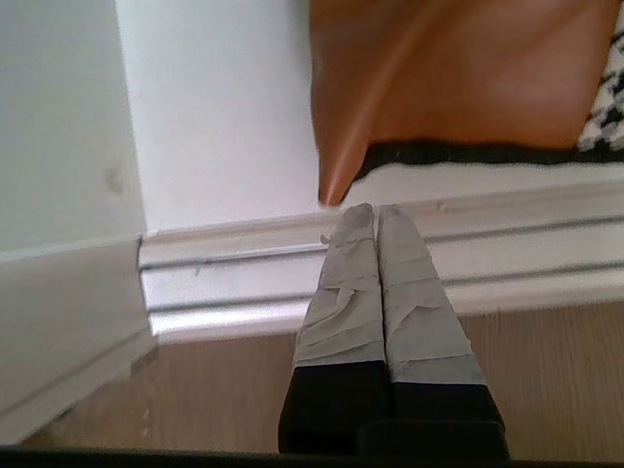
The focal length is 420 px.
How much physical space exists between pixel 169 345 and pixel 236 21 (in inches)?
13.57

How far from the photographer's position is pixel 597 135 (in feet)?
0.90

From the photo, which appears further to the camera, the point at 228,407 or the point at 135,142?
the point at 228,407

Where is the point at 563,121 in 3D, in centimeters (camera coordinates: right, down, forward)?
(16.5, -7.4, 27.0)

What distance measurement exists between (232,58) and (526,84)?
0.25 metres

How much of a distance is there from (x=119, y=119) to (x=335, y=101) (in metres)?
0.19

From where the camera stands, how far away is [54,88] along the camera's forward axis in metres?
0.28

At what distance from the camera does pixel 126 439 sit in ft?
1.61

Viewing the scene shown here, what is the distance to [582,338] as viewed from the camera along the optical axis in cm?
43.8

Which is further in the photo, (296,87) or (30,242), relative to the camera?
(296,87)

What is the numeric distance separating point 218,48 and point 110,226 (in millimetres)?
183

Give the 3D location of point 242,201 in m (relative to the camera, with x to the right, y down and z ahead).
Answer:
(-0.063, -0.029, 0.392)

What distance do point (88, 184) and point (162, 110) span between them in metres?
0.12

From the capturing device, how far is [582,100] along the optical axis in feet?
0.85

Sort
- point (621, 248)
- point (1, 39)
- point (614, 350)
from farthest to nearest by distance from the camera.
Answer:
point (614, 350) → point (621, 248) → point (1, 39)

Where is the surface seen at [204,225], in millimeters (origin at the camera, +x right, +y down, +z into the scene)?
(-99, -8, 397)

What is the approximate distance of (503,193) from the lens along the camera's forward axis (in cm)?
37.1

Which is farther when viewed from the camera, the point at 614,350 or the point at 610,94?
the point at 614,350

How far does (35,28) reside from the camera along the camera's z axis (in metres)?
0.27

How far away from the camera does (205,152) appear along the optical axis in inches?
15.39

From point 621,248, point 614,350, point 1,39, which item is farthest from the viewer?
point 614,350

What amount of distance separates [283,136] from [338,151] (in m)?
0.12

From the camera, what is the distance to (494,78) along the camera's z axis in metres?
0.26
